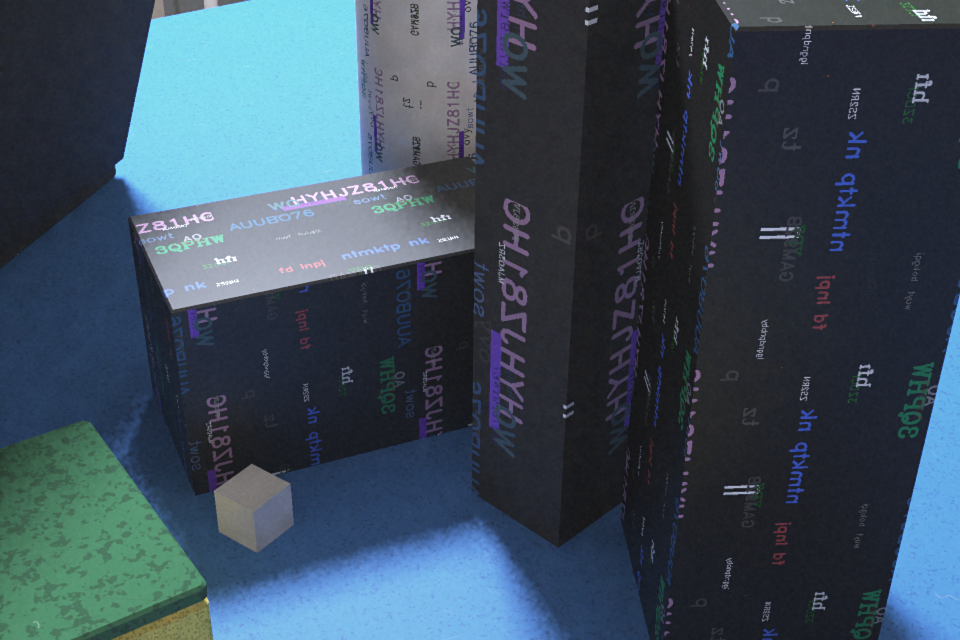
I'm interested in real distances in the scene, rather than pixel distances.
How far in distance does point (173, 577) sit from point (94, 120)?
0.955 feet

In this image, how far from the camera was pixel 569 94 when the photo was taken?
0.362m

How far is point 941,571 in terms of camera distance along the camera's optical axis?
1.436 ft

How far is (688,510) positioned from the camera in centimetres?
36.3

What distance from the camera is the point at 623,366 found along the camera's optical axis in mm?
428

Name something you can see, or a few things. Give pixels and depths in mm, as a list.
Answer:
- box (311,319): 446 mm

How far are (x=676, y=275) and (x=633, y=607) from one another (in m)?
0.120

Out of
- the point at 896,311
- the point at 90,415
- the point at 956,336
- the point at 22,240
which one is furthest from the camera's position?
the point at 22,240

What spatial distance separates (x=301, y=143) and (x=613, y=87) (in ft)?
1.179

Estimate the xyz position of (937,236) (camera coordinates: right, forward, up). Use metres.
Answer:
(0.108, 0.322, 0.020)

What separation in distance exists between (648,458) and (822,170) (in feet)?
0.403

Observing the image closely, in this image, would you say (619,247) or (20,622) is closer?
(20,622)

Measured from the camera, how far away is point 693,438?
0.350 m

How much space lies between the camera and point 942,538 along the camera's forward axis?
0.451 meters

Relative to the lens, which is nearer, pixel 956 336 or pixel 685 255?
pixel 685 255

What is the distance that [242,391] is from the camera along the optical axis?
45.0 cm

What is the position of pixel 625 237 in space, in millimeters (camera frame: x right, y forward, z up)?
(43, 400, 24)

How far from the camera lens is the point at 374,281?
449 mm
